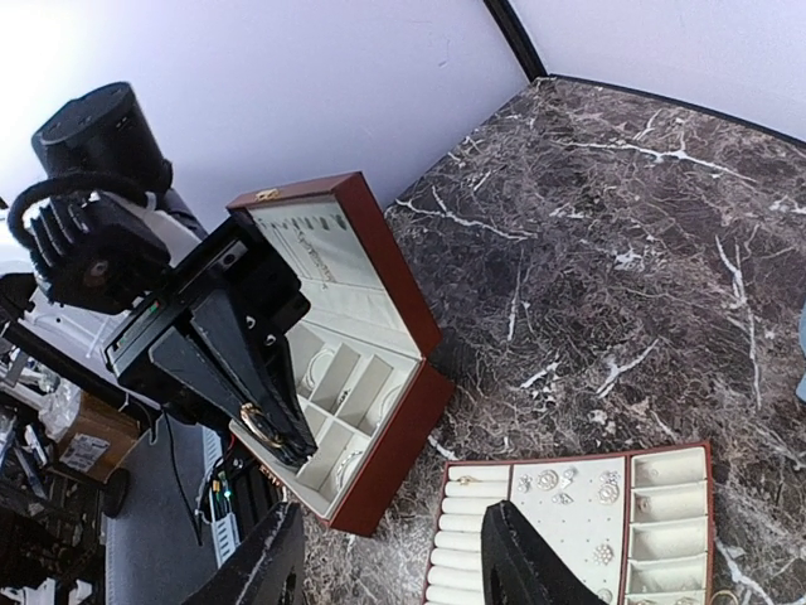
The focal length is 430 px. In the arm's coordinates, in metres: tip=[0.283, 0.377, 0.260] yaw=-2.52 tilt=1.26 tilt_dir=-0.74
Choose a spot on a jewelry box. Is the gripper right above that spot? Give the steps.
Jewelry box: at (373, 400)
Where the gripper would land: (584, 574)
Error right in the picture ≈ -0.184 m
Error up in the picture ≈ 0.212 m
Picture right, in the arm's axes = (cos(yaw), sin(yaw)) = (cos(-2.52), sin(-2.52)) = (-0.813, -0.582)
Picture up, in the arm's axes = (-sin(yaw), cos(yaw)) = (0.582, -0.813)
Move = error right × picture right + error up × picture up = -0.184 × (-0.813, -0.582) + 0.212 × (0.582, -0.813) = (0.273, -0.065) m
Goal = tip + move = (0.283, 0.377) + (0.273, -0.065) = (0.556, 0.312) m
Length of the move = √(0.273² + (-0.065)²) = 0.281 m
Lined up (within 0.02 m)? 0.281 ≥ 0.02, so no
